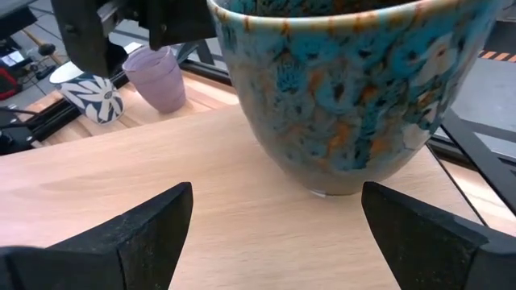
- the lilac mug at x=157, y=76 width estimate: 8.4 centimetres.
